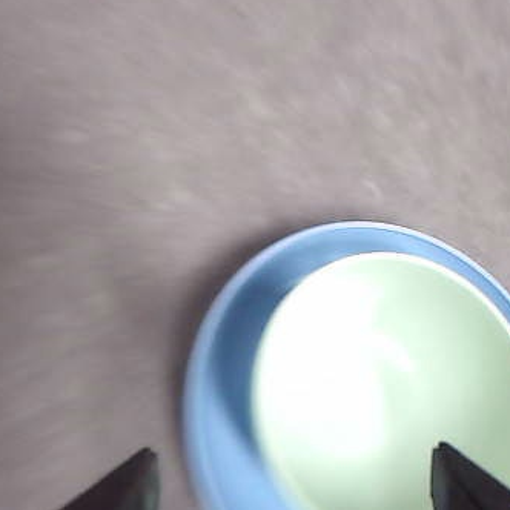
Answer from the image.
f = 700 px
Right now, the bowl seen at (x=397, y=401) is 24.7 centimetres from the gripper tips.
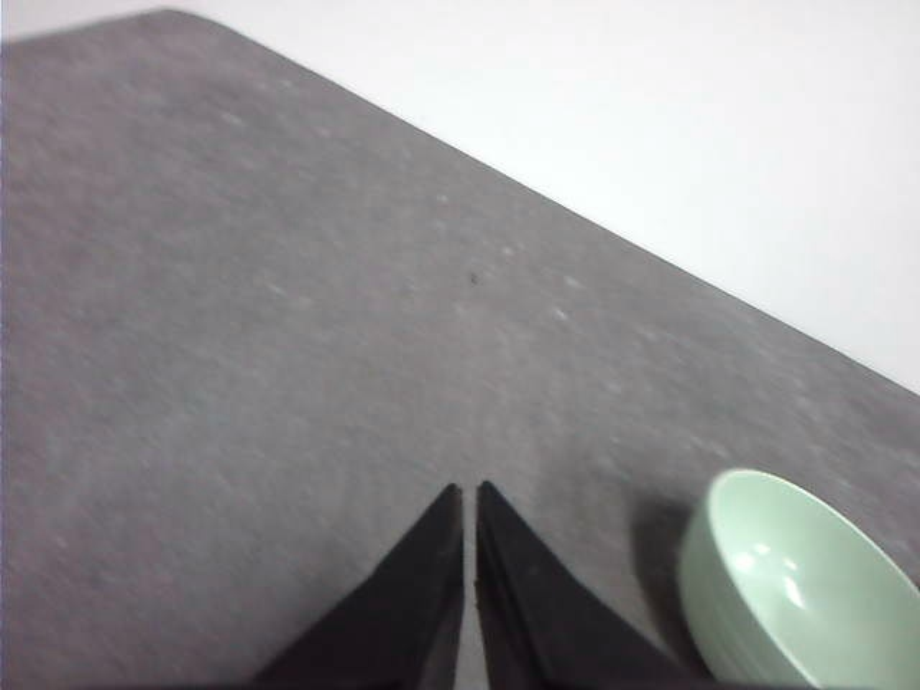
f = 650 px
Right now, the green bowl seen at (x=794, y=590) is 29.2 centimetres from the gripper tips.
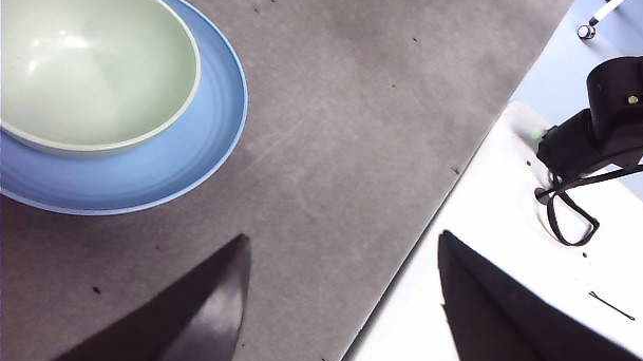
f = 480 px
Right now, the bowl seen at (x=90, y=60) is 28.2 centimetres from the gripper tips.
